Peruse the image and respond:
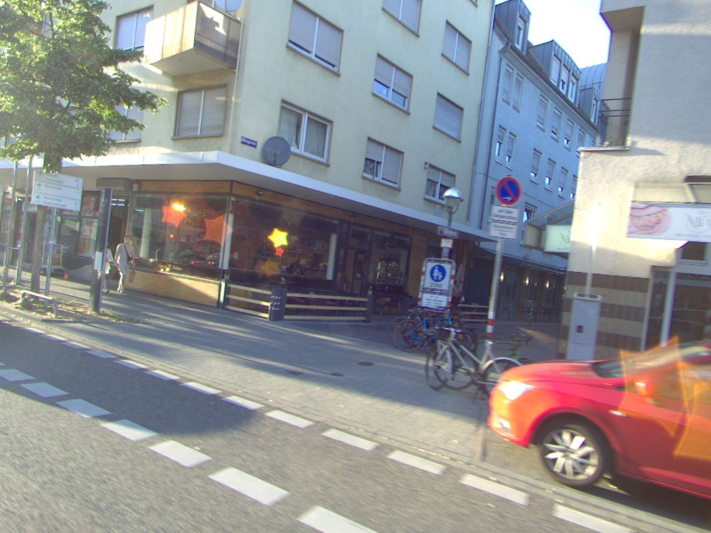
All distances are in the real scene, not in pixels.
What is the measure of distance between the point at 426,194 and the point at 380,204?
18.8 feet

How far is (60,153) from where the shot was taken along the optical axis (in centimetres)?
937

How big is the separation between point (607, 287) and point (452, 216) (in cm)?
1325

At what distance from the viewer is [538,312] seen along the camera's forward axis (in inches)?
1006

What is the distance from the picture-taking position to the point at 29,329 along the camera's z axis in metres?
7.57

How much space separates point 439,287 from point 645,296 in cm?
376

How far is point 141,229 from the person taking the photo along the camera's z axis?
57.9 ft

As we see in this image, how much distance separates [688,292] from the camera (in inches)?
529

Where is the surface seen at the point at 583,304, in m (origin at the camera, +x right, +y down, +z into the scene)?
(3.90, 0.64, 7.60)

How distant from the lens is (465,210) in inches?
853

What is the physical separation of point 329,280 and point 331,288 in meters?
0.27

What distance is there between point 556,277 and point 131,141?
2769cm

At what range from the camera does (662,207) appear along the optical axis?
6.64 meters

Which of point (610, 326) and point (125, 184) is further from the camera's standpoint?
point (125, 184)

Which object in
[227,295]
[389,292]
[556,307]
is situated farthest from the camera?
[556,307]

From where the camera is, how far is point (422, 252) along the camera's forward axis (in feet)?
63.8

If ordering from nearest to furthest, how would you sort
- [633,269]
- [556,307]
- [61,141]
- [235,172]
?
[633,269] → [61,141] → [235,172] → [556,307]

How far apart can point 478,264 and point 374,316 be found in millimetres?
9128

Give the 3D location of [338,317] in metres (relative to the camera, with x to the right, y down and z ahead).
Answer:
(-0.53, 1.52, 13.43)

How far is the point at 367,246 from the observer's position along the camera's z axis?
1803 cm

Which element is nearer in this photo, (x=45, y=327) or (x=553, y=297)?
(x=45, y=327)

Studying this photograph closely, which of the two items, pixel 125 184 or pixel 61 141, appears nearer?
pixel 61 141

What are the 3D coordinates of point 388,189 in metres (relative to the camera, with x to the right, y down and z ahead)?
(1.30, -2.96, 17.63)
